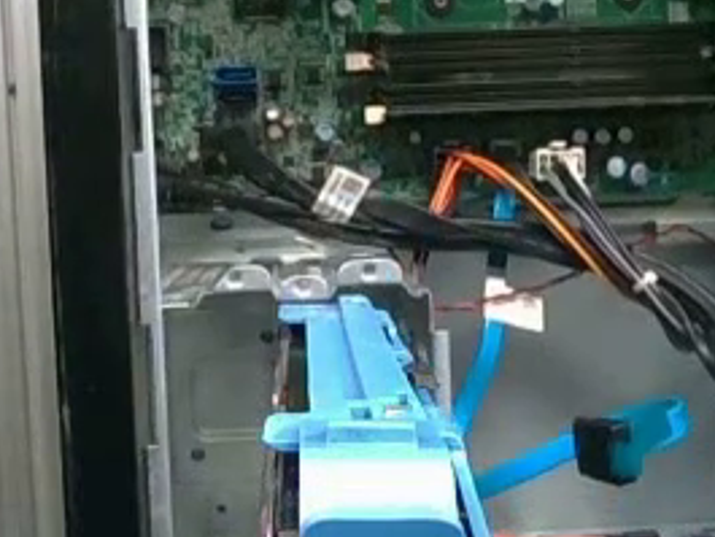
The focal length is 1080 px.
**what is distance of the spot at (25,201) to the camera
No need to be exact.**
0.44 m.

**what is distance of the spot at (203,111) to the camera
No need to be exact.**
0.42 m.

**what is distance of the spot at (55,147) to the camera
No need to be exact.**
0.26 m.

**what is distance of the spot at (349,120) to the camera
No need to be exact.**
0.42 m.

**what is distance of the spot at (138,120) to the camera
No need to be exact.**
0.27 m.

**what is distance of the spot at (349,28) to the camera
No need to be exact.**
0.42 m.

